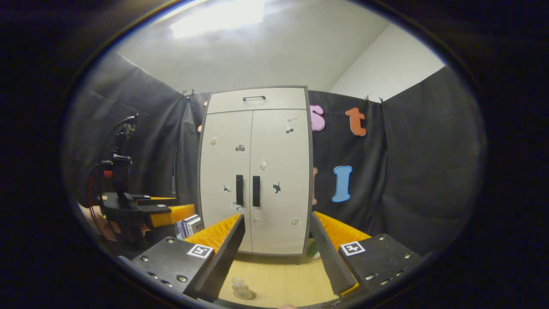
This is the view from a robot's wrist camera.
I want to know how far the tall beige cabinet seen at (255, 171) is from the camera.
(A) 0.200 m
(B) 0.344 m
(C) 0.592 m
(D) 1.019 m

C

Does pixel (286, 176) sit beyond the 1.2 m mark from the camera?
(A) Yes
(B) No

B

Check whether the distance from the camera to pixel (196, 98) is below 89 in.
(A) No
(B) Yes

B

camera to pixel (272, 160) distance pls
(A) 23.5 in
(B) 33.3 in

A

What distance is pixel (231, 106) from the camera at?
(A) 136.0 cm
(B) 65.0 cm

B

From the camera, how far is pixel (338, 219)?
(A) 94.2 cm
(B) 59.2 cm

A

